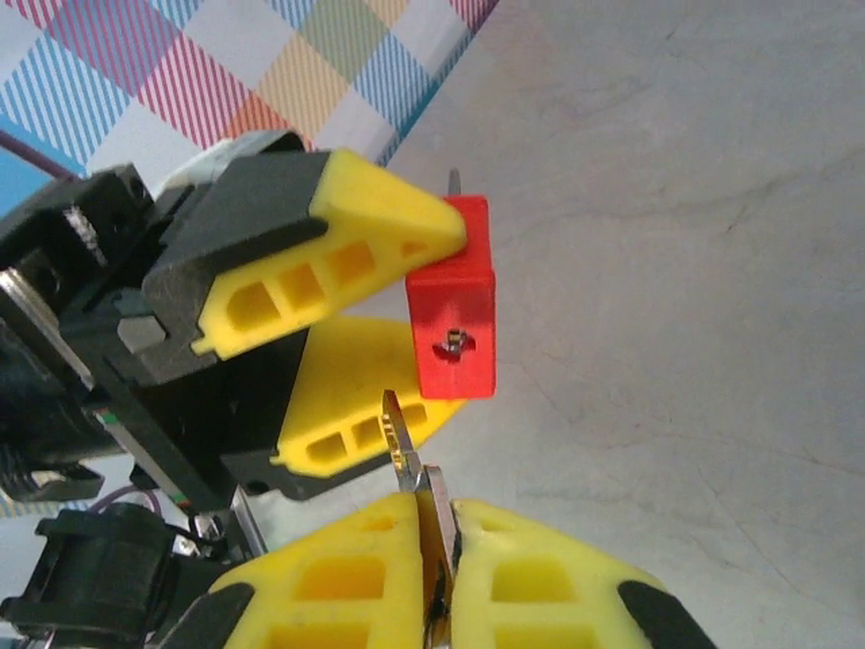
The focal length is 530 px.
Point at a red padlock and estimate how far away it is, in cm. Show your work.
Pixel: (452, 291)
Edge pixels: (409, 298), (494, 296)
Span in pixels = √((494 - 409)² + (298 - 296)²) = 85 px
Physical span ≈ 2.0 cm
Depth = focal length · physical span / span in pixels = 530 · 2.0 / 85 = 12.5 cm
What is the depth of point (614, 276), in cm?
32.8
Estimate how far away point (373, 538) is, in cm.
7.5
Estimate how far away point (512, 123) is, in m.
0.497
